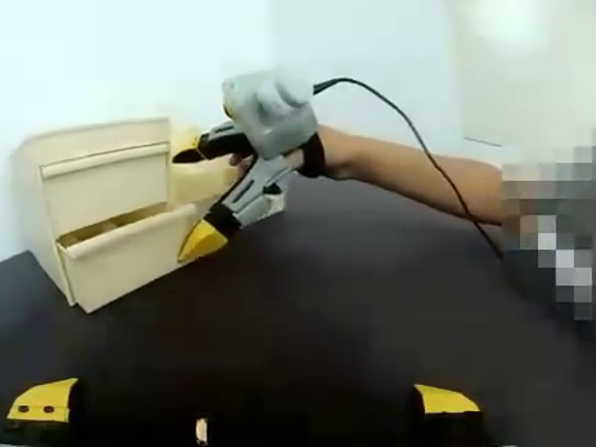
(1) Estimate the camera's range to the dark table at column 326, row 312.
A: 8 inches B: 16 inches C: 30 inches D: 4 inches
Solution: A
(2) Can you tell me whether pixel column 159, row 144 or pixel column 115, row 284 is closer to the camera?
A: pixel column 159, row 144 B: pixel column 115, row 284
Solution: B
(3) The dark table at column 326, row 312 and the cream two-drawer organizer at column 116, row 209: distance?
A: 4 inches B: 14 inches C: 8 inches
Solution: C
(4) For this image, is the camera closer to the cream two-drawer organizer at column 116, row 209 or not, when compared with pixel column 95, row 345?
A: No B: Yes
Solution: A
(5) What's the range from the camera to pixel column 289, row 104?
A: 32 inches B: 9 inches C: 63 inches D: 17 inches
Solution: B
